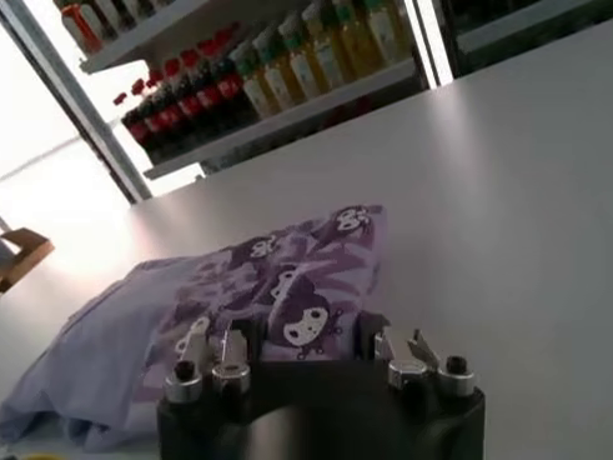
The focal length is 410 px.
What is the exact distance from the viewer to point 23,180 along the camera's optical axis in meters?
2.318

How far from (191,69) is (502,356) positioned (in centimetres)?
114.0

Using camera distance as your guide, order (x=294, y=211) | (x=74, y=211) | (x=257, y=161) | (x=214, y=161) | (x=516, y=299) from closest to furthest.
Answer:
(x=516, y=299), (x=294, y=211), (x=257, y=161), (x=214, y=161), (x=74, y=211)

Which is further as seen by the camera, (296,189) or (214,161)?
(214,161)

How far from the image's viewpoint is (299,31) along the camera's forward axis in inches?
39.72

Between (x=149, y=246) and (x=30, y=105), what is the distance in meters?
2.036

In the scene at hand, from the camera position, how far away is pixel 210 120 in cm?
119.3

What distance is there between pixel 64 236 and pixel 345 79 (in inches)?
88.24

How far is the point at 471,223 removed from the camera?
0.259 metres

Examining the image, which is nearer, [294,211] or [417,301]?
[417,301]

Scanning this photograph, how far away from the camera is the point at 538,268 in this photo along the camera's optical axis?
0.672 feet

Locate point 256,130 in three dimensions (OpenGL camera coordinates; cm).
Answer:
(-13.8, 27.3, -112.5)

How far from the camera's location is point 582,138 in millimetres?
283

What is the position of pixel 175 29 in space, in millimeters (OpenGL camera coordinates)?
(-442, 674, -1361)

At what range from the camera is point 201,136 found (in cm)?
121.9

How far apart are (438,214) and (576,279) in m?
0.104

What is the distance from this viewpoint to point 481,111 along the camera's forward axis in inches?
15.36
